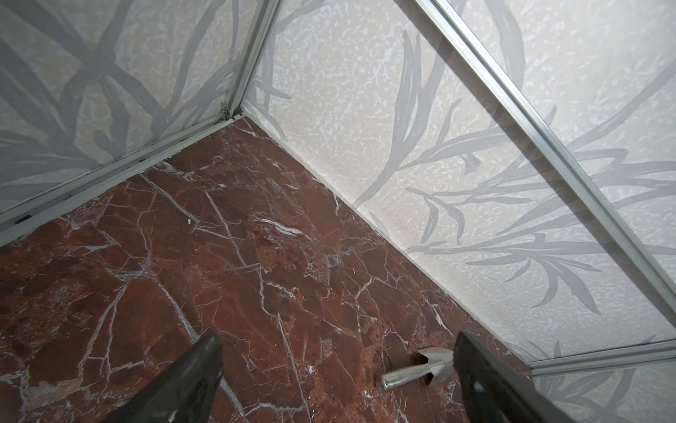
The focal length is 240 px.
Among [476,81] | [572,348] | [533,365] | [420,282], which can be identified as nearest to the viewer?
[476,81]

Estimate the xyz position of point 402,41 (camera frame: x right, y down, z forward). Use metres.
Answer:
(0.122, -0.291, 0.437)

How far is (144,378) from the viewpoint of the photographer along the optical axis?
0.830ft

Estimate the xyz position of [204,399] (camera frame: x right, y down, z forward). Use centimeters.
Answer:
(-4.7, 6.2, 8.4)

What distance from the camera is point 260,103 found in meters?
0.583

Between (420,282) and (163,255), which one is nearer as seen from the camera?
(163,255)

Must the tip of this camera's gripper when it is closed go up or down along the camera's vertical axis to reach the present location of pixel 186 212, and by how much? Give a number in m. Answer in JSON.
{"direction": "up", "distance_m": 0.048}

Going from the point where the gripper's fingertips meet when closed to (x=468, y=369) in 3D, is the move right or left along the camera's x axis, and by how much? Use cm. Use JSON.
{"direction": "right", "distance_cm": 4.7}

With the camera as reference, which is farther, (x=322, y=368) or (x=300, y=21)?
(x=300, y=21)

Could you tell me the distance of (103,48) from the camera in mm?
272

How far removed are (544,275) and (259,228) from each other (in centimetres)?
72.5

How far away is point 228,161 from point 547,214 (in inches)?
27.64

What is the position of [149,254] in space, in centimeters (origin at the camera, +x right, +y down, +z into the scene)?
(-24.7, 5.4, 31.1)

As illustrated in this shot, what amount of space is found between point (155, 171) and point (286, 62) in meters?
0.330

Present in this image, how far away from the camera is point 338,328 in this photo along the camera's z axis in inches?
16.69

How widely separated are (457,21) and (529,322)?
0.798 m

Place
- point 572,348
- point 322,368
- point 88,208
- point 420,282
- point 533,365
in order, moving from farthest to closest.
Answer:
point 533,365, point 572,348, point 420,282, point 322,368, point 88,208

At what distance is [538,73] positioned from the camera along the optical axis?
40.9 centimetres

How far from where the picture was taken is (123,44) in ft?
0.947

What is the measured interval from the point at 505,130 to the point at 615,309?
0.567 meters

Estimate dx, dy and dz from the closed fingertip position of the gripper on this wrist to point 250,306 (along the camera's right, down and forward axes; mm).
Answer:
(-128, 83, 260)

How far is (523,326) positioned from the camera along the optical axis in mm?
738

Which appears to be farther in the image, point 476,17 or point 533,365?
point 533,365

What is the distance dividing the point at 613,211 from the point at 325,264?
1.854ft

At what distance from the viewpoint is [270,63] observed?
1.718ft

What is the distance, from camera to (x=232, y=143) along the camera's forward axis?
495mm

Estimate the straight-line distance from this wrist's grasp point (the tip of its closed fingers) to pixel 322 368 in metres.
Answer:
0.331
